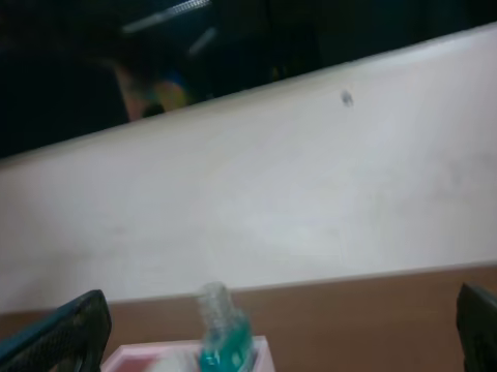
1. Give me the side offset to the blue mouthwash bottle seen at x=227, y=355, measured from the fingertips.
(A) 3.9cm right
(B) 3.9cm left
(B) 3.9cm left
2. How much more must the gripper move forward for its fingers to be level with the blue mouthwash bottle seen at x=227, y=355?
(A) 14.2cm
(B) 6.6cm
(A) 14.2cm
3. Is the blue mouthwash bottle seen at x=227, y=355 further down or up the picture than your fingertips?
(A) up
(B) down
(B) down
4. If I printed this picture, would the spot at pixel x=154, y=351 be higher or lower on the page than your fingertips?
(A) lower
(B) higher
(A) lower
